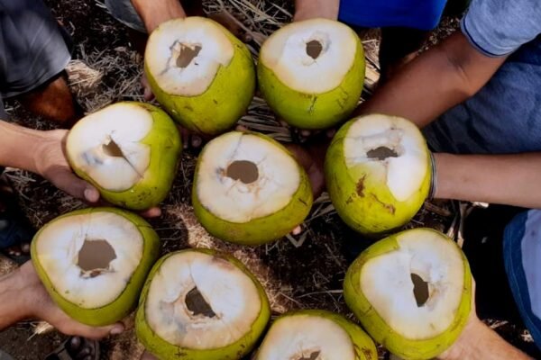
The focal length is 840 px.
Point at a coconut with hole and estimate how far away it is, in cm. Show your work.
Pixel: (95, 262)
Edge pixels: (40, 277), (159, 245)
Apparent size = sqrt((159 - 40)^2 + (277 - 245)^2) = 123 px
True size ≈ 16.6 cm
Depth = focal length * true size / apparent size = 840 * 16.6 / 123 = 113.4 cm
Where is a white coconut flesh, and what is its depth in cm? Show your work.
Pixel: (201, 301)
Edge pixels: (147, 296), (261, 308)
Apparent size = sqrt((261 - 147)^2 + (308 - 296)^2) = 115 px
True size ≈ 14.8 cm
Depth = focal length * true size / apparent size = 840 * 14.8 / 115 = 108.1 cm
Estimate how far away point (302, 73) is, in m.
1.153
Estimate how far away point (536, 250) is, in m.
1.197
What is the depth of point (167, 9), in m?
1.329
